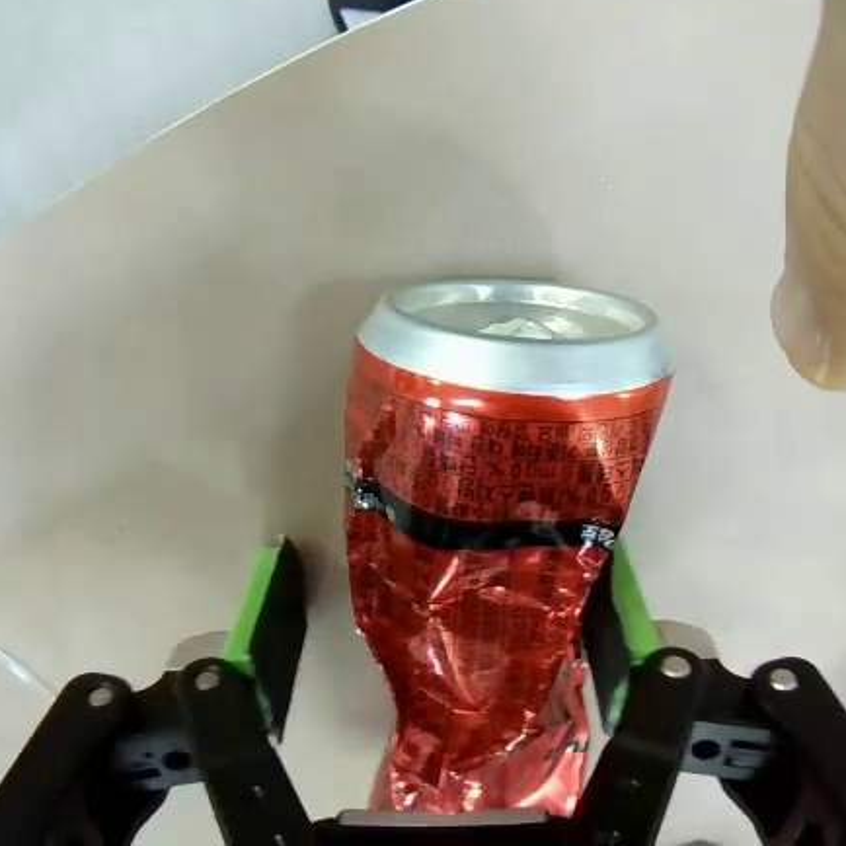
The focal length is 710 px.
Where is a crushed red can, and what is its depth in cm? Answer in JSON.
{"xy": [505, 398], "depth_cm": 9.1}
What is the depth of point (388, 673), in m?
0.115
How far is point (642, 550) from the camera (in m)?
0.160
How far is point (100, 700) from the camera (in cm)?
9.7
